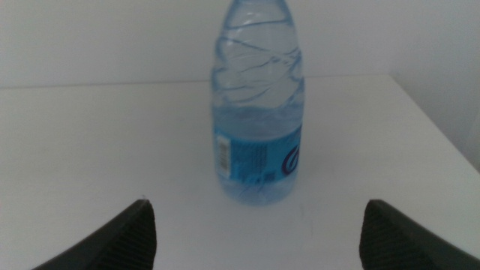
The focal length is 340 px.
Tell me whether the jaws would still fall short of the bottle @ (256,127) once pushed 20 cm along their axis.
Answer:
No
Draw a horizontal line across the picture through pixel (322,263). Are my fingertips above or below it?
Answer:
Above
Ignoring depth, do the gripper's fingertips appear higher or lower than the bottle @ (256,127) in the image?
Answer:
Lower
